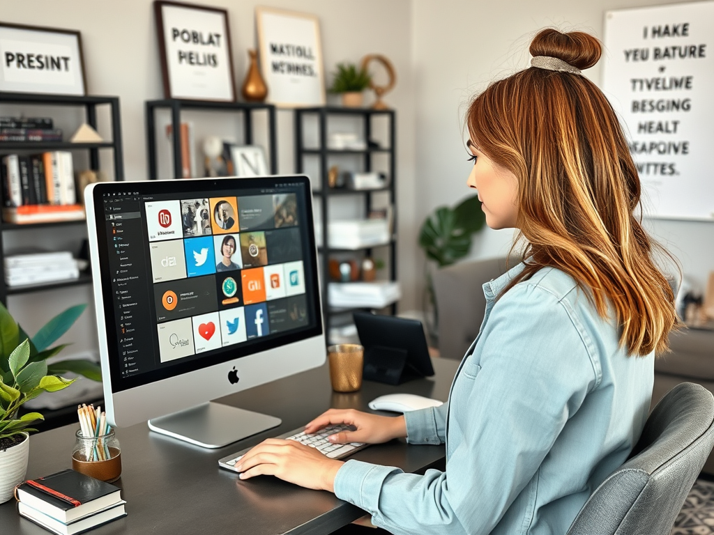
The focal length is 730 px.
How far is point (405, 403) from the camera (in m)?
1.532
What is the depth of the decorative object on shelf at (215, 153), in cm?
370.7
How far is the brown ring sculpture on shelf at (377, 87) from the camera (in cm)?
451.6
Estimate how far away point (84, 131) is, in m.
3.086
